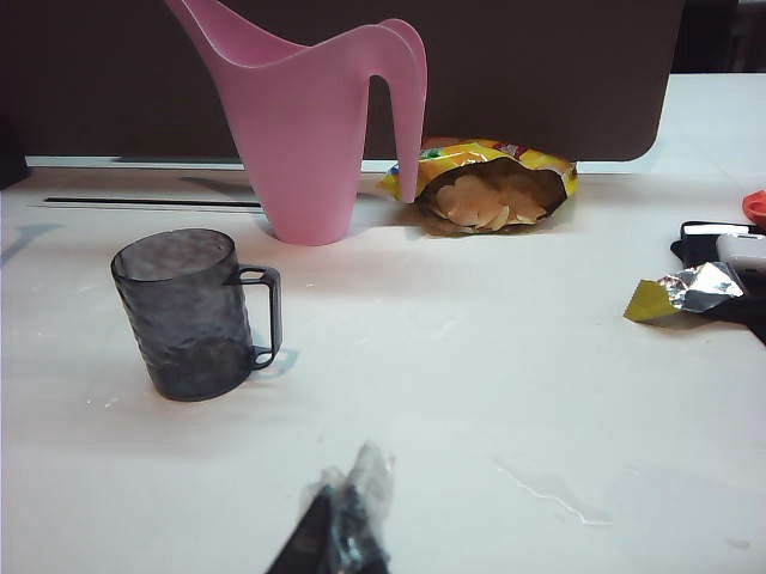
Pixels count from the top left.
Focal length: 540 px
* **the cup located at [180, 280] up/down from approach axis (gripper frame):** Down by 8.8 cm
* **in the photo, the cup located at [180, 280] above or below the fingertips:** Above
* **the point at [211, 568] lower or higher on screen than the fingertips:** Lower
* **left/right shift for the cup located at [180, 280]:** Left by 12.2 cm
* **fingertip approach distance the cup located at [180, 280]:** 21.7 cm
